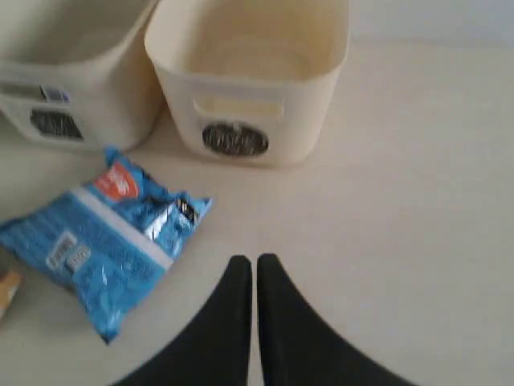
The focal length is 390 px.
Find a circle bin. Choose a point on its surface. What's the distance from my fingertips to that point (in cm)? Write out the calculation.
Where the fingertips would meet: at (254, 281), depth ≈ 12.0 cm
Circle bin: at (249, 68), depth ≈ 52.8 cm
Forward = object depth - fingertip depth = 52.8 - 12.0 = 40.8 cm
Right of the fingertips ≈ -0.8 cm
Down from the fingertips ≈ -17.5 cm
Total distance = sqrt(forward^2 + right^2 + down^2) = sqrt(40.8^2 + (-0.8)^2 + (-17.5)^2) = 44.4 cm
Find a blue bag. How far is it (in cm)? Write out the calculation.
Location: (109, 237)
Edges: (56, 282), (151, 178)
Size in pixels = sqrt((151 - 56)^2 + (282 - 178)^2) = 141 px
Real size ≈ 12.6 cm
Depth = focal length * real size / size in pixels = 390 * 12.6 / 141 = 34.9 cm
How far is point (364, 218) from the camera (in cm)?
40.5
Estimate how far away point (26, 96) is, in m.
0.378
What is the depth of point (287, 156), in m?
0.419
